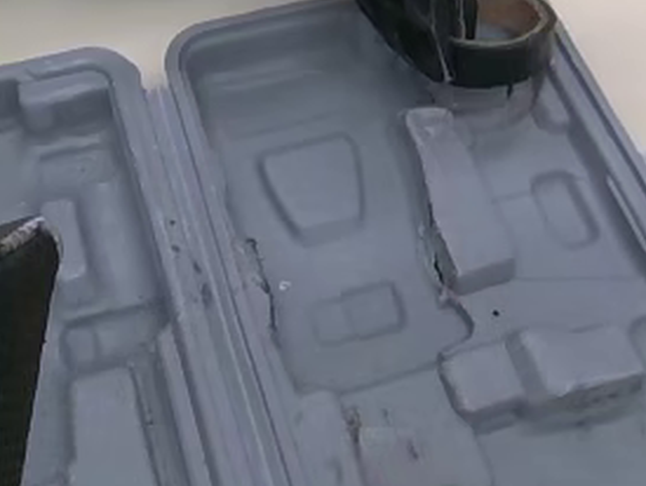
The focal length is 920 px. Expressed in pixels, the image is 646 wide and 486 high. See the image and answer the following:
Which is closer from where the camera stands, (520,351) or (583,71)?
(520,351)

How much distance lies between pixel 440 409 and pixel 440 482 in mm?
18

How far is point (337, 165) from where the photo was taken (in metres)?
0.264

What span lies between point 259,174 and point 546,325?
8.8cm

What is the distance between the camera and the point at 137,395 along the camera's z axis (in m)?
0.220

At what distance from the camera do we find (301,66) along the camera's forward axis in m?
0.279

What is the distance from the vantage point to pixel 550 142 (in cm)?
27.1

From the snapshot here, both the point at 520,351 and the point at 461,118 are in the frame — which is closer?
the point at 520,351

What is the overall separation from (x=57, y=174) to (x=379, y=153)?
9.1cm

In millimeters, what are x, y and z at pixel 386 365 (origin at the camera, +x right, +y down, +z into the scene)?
(16, 32, 240)

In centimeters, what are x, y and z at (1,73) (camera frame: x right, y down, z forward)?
(-9.1, -4.8, 25.6)

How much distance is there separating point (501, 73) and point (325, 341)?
89 mm

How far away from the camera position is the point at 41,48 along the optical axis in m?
0.283

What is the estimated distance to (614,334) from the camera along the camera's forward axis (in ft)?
0.792

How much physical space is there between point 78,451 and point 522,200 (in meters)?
0.136

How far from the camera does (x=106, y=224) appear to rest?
0.247 m

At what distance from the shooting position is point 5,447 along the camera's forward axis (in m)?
0.085

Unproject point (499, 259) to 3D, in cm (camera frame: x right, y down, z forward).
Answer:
(4.7, 0.5, 24.8)

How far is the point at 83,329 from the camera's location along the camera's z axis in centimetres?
23.2

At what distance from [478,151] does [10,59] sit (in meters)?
0.145
